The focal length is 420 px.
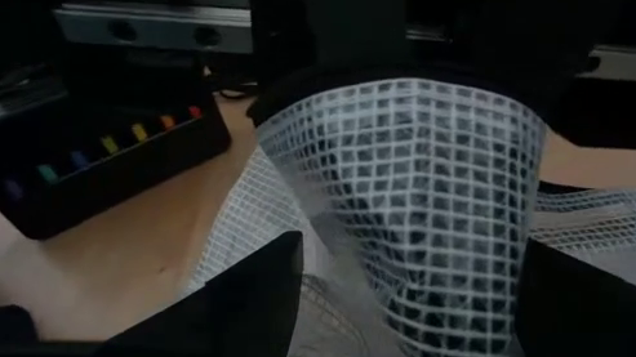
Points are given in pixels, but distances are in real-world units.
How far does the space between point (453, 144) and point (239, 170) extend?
0.309 m

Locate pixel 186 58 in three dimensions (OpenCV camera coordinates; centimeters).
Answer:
(-3.7, -3.4, 12.1)

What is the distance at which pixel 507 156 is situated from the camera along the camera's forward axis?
0.239ft

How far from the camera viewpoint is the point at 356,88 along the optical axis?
0.247 ft

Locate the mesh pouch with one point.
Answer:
(416,277)

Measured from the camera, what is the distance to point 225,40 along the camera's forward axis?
0.107m

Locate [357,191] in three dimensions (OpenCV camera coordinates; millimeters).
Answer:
(7, 2, 74)

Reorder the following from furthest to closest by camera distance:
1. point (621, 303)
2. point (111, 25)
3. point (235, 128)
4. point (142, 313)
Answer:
point (235, 128)
point (142, 313)
point (111, 25)
point (621, 303)

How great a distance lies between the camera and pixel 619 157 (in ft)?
0.897

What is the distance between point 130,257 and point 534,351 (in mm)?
297

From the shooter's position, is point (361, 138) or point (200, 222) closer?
point (361, 138)

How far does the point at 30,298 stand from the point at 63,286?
0.077ft

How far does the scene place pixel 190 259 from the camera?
30.0cm

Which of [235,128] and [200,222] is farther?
[235,128]

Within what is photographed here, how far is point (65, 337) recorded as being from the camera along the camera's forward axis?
0.275 metres

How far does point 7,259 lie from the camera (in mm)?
351

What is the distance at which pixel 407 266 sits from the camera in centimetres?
6.8
